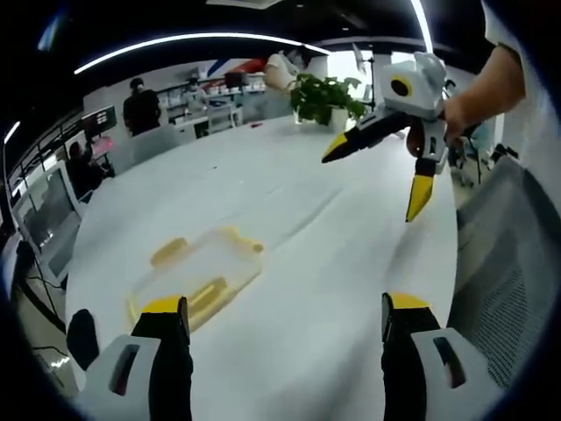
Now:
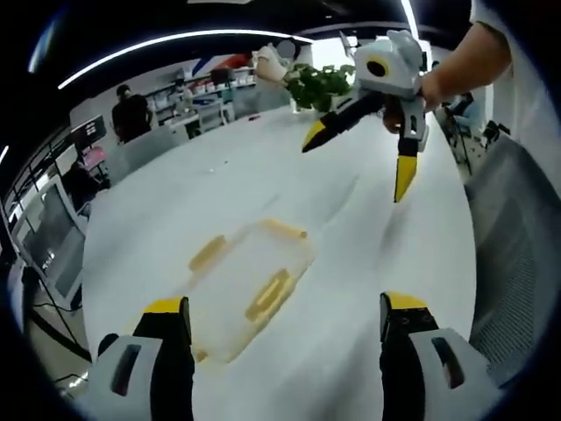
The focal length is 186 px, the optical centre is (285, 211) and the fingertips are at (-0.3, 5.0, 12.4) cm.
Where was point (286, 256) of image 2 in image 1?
[236, 266]
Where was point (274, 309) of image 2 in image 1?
[210, 312]
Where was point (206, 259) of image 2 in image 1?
[167, 256]
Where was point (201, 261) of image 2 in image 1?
[162, 258]
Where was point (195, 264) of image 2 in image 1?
[156, 259]
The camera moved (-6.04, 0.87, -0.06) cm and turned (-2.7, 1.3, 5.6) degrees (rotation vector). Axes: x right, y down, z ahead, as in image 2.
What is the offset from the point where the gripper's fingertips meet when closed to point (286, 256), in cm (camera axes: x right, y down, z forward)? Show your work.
In image 1: (236, 266)
Lens distortion: small
Corrected for the turn = (236, 266) rotated by (2.7, -1.3, -5.6) degrees = (237, 262)
Shift in x = 237 - 286 = -49 px
Pixels from centre = 237 - 285 = -48 px
Depth = (focal length * move right - pixels from centre * move ahead) / shift = (186 * (-6.04) - (-48) * (-0.06)) / (-49) = (-1123.44 - 2.88) / (-49) = -1126.32 / (-49) = 23.0 cm
Right of the camera = (x - centre x) * depth / focal length = (286 - 285) * 23.0 / 186 = 0.1 cm
Down from the camera = (y - centre y) * depth / focal length = (256 - 211) * 23.0 / 186 = 5.6 cm
From the fingertips = (right, down, depth) - fingertips = (0.1, 5.6, 23.0) - (-0.3, 5.0, 12.4) = (0.4, 0.6, 10.6) cm
Between the fingers? no
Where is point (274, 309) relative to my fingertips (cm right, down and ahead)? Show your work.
In image 1: (210, 312)
Lens distortion: too large to triangulate
Depth by eye: about 16.5 cm
Right of the camera: about -1.0 cm
Down from the camera: about 9.6 cm
From the fingertips = (right, down, depth) - fingertips = (-1.0, 9.6, 16.5) - (-0.3, 5.0, 12.4) = (-0.7, 4.6, 4.1) cm
Between the fingers? no
